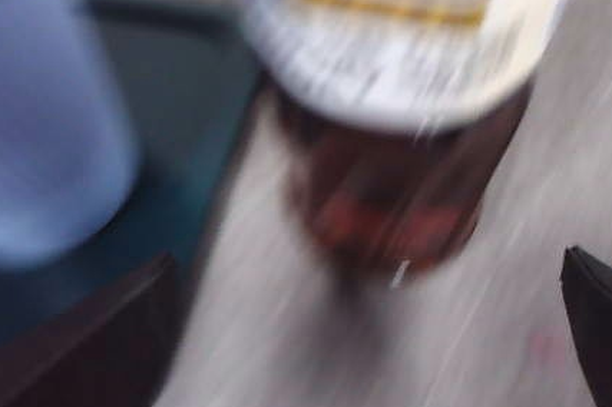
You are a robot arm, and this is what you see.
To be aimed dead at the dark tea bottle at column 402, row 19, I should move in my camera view up.
